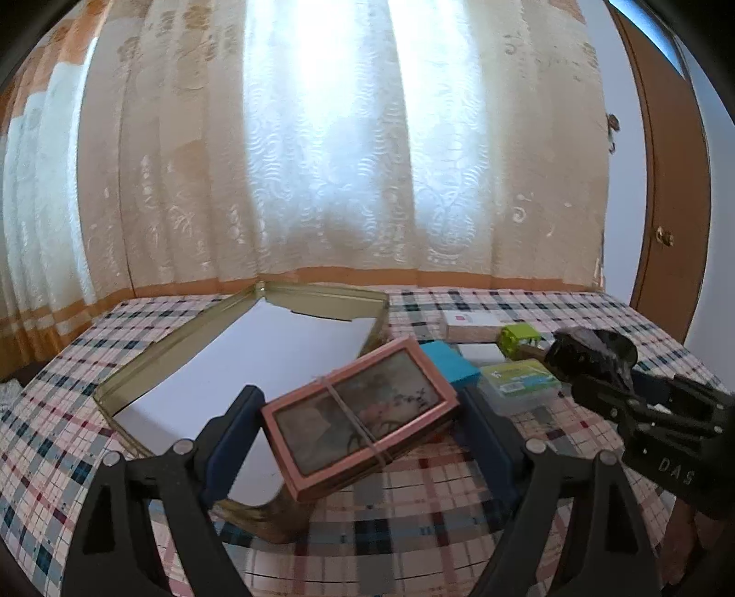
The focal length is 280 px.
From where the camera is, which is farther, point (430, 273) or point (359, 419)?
point (430, 273)

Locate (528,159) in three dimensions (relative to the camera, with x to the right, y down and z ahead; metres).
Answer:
(0.305, -0.281, 0.387)

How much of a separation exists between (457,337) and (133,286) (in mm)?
629

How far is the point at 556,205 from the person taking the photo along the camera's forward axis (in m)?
0.42

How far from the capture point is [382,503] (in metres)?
0.15

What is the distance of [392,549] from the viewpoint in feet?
0.39

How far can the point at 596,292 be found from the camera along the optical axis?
50.8 centimetres

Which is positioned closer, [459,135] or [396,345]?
[396,345]

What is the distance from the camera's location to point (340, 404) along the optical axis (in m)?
0.10

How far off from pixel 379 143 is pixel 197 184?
31.5 cm

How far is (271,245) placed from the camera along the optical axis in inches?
17.70

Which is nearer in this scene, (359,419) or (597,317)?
(359,419)

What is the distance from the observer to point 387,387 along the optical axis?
10.6 centimetres

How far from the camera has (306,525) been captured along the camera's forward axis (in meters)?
0.13

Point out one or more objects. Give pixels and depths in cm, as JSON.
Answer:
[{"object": "blue box", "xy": [448, 365], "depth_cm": 24.0}, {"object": "open gold tin", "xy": [152, 363], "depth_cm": 22.1}, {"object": "green label", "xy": [519, 379], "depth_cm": 22.4}, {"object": "white box", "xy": [473, 322], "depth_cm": 33.2}, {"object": "pink-framed box", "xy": [359, 411], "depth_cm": 10.0}]

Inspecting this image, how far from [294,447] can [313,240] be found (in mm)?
435

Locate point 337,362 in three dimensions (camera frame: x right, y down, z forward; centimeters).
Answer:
(-2.3, 4.9, 28.7)

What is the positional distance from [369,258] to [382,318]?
0.20 meters
